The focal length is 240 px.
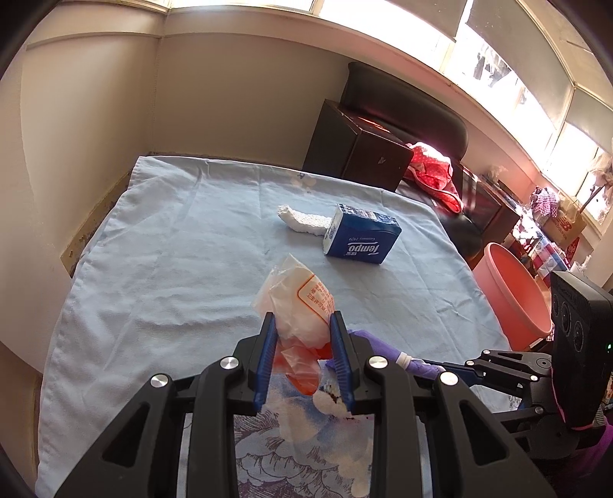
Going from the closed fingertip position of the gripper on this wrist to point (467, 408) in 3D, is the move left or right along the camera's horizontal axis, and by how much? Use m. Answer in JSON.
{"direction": "right", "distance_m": 0.052}

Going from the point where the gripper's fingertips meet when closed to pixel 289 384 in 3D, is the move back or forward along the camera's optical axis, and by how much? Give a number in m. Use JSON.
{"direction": "forward", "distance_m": 0.020}

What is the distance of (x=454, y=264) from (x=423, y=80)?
4.089ft

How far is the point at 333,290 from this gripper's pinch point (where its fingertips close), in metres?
0.10

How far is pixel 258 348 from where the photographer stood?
0.296 feet

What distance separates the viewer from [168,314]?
158mm

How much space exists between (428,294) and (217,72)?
4.244 feet

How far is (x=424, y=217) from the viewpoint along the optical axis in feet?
1.30

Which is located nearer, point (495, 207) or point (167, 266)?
point (167, 266)

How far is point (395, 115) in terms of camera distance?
948 mm

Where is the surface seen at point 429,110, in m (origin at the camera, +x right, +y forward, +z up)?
(0.661, 0.936, 0.794)

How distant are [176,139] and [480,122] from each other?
1964 millimetres

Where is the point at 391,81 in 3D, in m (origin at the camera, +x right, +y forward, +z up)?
(0.436, 0.870, 0.892)

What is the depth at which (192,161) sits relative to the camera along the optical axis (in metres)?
0.29

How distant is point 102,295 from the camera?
5.53 inches

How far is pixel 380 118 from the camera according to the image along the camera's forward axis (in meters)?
0.96

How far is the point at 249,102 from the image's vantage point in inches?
40.00

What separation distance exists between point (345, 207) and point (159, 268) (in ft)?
0.62

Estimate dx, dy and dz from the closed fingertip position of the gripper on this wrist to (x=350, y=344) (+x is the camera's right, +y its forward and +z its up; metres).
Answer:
(0.019, -0.039, 0.000)

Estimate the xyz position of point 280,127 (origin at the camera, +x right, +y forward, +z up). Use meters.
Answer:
(-0.133, 1.153, 0.728)

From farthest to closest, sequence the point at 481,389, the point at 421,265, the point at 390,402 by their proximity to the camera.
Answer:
the point at 421,265, the point at 481,389, the point at 390,402

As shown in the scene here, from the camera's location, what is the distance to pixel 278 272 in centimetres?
12.9

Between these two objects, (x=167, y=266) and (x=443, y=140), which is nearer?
(x=167, y=266)

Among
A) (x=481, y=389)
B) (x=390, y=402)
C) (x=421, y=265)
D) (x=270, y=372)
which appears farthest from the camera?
(x=421, y=265)

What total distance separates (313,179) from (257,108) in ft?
3.31

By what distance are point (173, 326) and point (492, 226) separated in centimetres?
113.4

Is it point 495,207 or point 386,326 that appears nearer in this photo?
point 386,326
